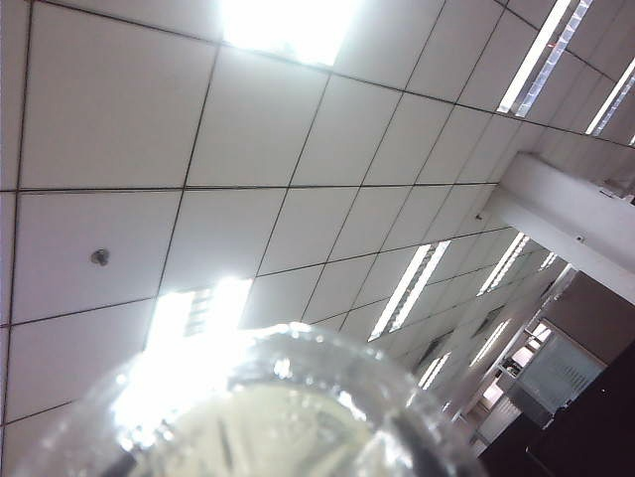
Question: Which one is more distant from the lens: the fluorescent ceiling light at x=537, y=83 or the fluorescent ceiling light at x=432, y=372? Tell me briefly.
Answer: Probably the fluorescent ceiling light at x=432, y=372.

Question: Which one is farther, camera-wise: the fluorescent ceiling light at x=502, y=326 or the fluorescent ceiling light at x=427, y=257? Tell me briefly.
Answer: The fluorescent ceiling light at x=502, y=326 is more distant.

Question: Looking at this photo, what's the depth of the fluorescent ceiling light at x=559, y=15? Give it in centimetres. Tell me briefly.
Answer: Its depth is about 278.5 cm.

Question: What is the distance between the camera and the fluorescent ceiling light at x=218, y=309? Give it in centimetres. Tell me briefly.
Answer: 233.0 cm from the camera.

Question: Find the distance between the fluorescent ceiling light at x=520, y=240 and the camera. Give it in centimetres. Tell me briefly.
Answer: The depth is 475.8 cm.

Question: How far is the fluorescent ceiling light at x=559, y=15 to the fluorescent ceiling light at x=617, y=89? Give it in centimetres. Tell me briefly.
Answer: Around 160.8 cm.

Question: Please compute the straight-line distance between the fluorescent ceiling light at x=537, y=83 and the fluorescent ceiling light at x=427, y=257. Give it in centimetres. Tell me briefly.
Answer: Roughly 146.0 cm.

